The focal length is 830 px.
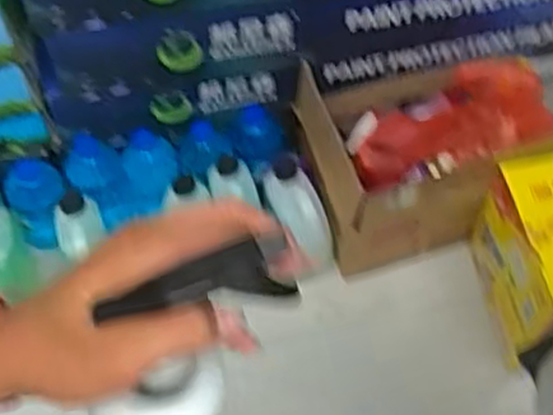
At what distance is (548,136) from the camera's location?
1.43m

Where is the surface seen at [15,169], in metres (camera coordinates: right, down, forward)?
(-0.467, -0.068, 1.517)

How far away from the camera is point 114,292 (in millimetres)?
400

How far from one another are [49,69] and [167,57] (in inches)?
7.58

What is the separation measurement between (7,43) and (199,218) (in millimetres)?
988

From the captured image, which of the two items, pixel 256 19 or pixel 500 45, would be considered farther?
pixel 500 45

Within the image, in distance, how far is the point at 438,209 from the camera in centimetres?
142.7

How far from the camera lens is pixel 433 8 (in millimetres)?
1416

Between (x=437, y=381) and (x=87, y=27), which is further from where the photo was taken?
(x=437, y=381)

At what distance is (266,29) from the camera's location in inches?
54.13

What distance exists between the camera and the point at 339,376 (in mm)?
1460

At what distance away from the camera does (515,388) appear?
4.698 ft

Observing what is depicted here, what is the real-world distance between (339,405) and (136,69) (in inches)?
26.47

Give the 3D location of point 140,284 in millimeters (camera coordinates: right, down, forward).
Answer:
(-64, 36, 400)

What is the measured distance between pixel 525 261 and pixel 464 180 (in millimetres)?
169

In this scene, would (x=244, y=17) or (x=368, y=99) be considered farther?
(x=368, y=99)

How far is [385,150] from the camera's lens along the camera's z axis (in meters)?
1.34

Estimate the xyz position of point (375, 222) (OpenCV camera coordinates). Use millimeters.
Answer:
(169, 25, 1414)

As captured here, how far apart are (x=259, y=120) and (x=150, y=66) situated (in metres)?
0.25

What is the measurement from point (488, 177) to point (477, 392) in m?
0.38

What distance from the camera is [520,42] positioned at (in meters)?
1.56
